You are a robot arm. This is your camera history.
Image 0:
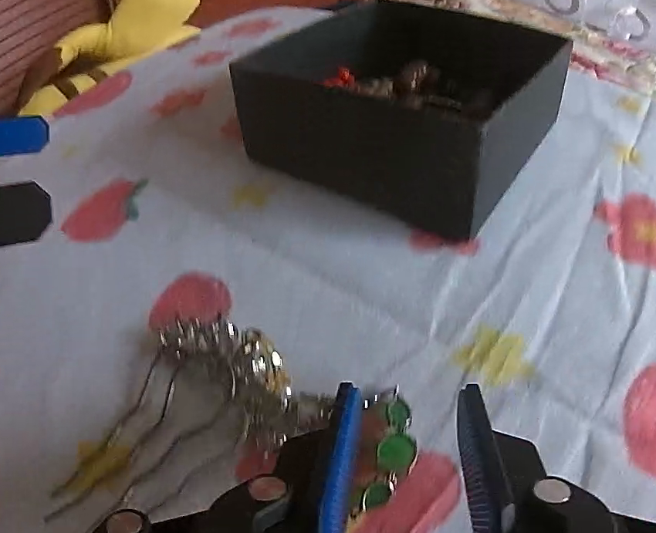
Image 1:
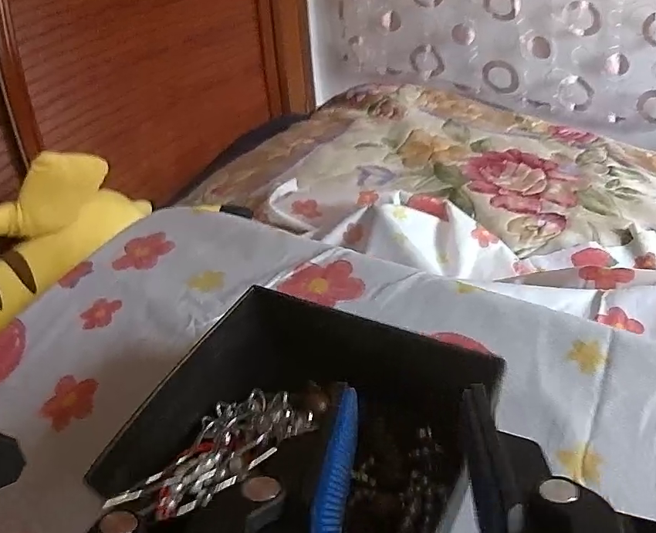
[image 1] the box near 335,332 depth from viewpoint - 8.4 inches
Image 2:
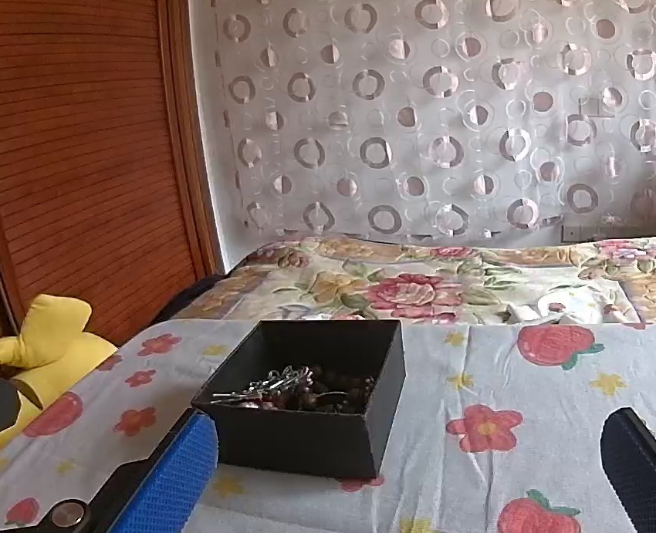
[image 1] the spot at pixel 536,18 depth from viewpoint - 60.8 inches
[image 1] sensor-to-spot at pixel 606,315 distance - 16.9 inches
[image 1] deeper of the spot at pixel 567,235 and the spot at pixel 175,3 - the spot at pixel 175,3
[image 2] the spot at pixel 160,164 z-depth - 52.0 inches
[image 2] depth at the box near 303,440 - 11.5 inches
